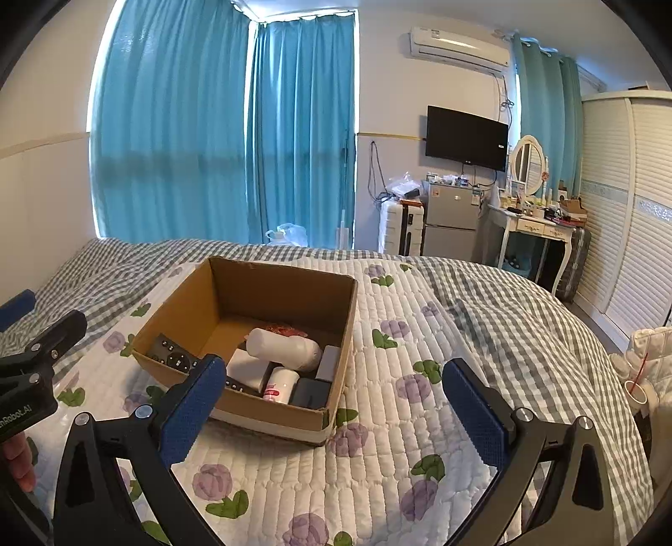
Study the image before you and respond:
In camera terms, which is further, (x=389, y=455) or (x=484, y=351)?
(x=484, y=351)

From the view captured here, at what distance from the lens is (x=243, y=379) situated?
28.6 cm

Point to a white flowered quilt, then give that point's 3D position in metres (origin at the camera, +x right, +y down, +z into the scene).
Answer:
(378, 445), at (0.044, 0.169, 0.227)

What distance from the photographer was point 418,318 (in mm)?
392

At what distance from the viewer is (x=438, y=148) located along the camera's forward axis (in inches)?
68.40

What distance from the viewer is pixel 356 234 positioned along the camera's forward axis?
2.232m

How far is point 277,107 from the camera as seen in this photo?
1.870 metres

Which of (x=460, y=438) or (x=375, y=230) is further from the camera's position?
(x=375, y=230)

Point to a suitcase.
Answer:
[401, 229]

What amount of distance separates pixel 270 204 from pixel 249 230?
30.2 centimetres

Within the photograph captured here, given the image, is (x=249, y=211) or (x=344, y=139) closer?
(x=344, y=139)

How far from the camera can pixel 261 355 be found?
0.273 metres

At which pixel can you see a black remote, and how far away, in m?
(172, 357), 0.240 m

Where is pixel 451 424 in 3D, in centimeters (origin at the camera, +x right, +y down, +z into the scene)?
(11.2, 13.9, 20.6)

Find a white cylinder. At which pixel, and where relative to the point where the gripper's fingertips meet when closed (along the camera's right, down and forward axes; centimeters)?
(284, 349), offset (-6.0, 4.0, 15.7)

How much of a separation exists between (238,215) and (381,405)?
6.668 feet

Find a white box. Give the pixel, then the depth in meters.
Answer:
(248,370), 0.296 meters

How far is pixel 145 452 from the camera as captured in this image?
41mm

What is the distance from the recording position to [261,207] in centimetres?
222.7

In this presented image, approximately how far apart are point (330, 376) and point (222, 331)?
194 millimetres

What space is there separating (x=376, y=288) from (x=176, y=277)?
1.375 ft

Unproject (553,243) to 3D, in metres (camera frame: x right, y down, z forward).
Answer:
(1.947, -0.348, 1.690)

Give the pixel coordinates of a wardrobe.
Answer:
(626, 202)
